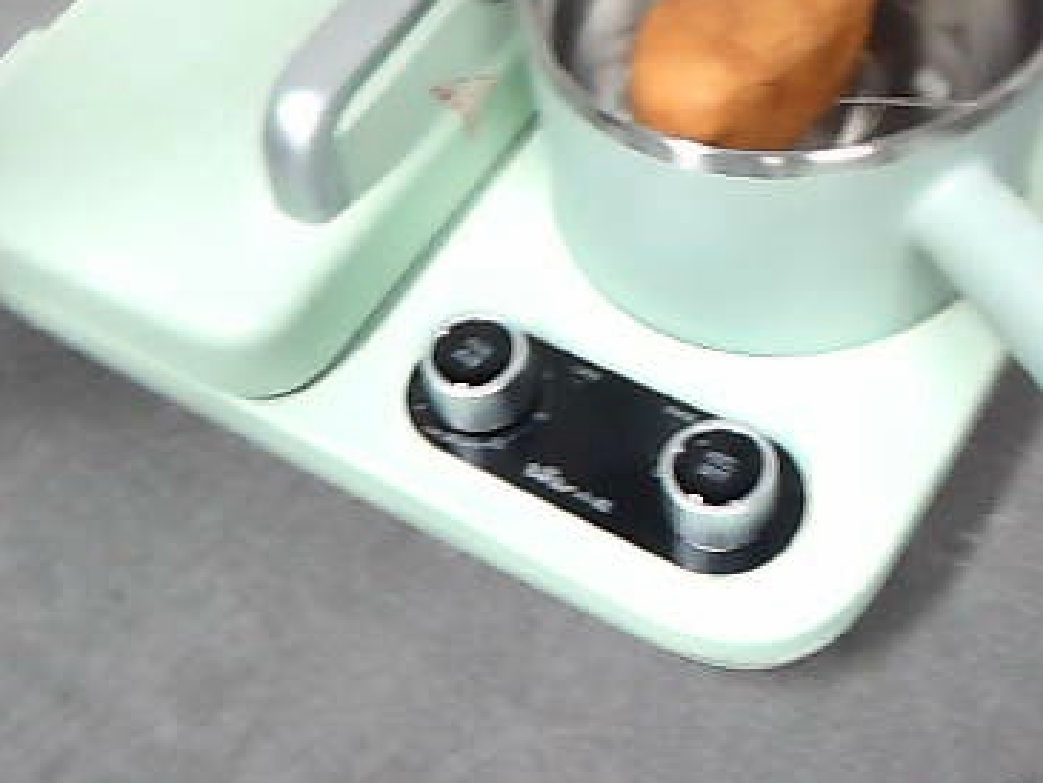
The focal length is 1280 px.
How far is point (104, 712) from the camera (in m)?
0.432
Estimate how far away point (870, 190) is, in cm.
33.8
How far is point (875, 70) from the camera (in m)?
0.399
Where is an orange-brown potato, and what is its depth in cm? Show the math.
Pixel: (752, 27)
Endpoints: (652, 6), (865, 48)
Apparent size = √((865 - 652)² + (48 - 6)²) = 217 px
Physical size ≈ 6.4 cm
Distance from the camera = focal length × physical size / apparent size = 1280 × 6.4 / 217 = 37.8 cm
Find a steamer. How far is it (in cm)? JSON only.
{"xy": [798, 232], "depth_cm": 35.0}
